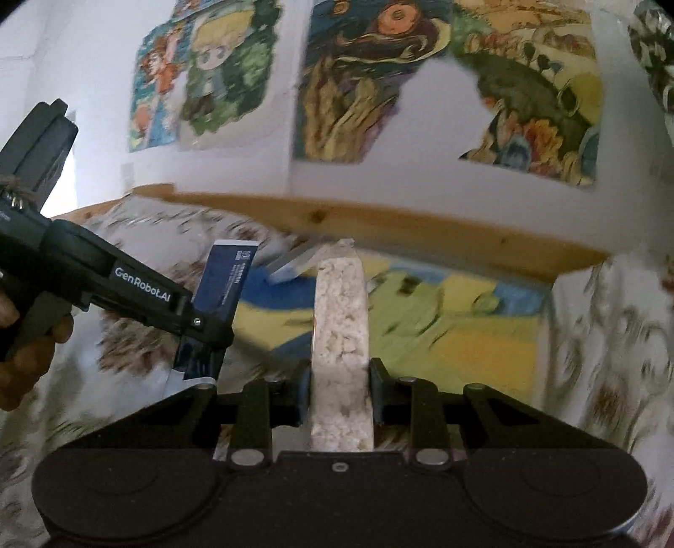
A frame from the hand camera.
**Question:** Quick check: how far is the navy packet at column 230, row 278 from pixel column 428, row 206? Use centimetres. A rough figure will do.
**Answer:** 36 centimetres

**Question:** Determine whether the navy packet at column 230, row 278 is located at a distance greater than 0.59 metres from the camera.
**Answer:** no

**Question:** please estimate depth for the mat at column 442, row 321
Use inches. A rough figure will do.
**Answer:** 14 inches, roughly.

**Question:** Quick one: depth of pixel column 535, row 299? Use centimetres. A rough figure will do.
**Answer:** The camera is 35 centimetres from pixel column 535, row 299.

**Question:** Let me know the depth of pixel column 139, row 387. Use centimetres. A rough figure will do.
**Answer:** Close to 30 centimetres.

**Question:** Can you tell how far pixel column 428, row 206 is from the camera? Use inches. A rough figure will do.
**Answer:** Estimated at 19 inches.

